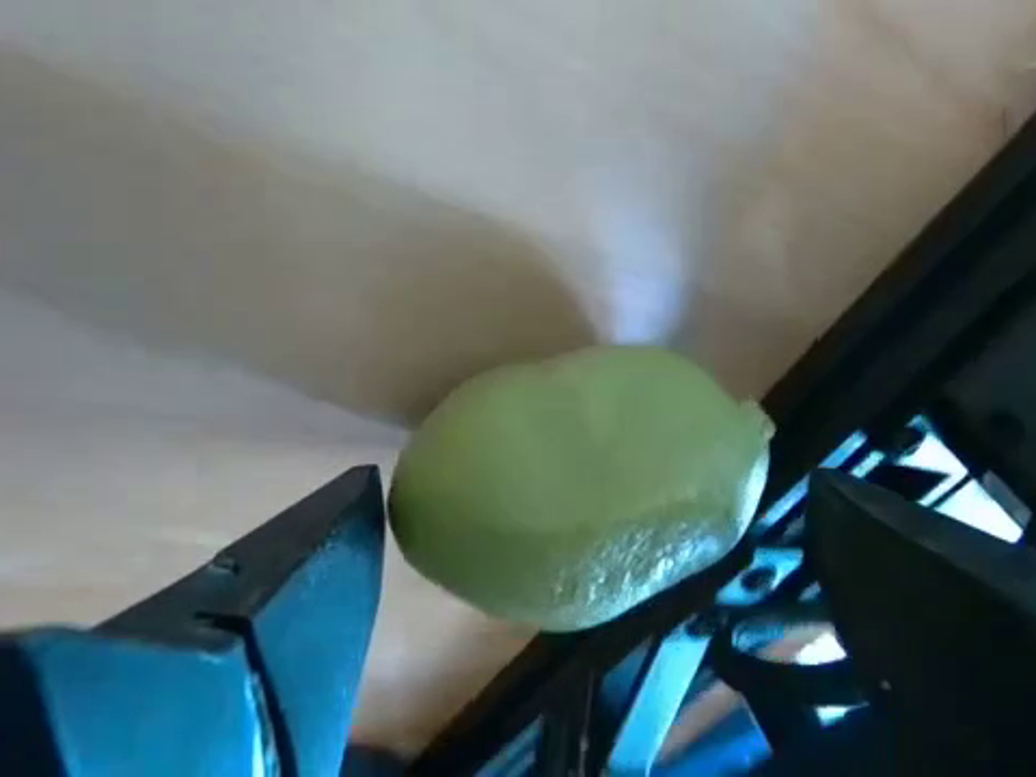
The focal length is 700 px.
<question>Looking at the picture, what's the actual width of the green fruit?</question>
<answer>2.3 inches</answer>
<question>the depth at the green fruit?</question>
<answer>4.2 inches</answer>
